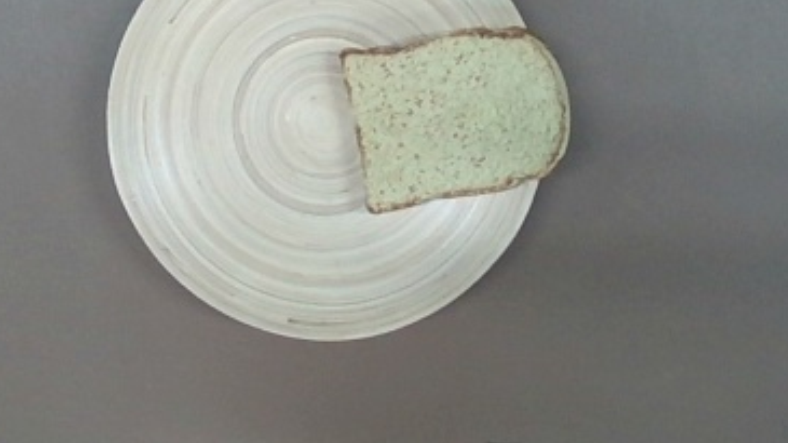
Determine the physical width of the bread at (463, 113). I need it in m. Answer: Width-wise, the bread at (463, 113) comes in at 0.143 m.
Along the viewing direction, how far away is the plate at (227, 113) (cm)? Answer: The camera sees the plate at (227, 113) at a depth of 60.7 cm.
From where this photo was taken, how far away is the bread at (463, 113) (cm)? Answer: The bread at (463, 113) sits 56.4 cm from the camera.
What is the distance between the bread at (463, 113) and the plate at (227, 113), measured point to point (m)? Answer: distance from the bread at (463, 113) to the plate at (227, 113) is roughly 0.167 m
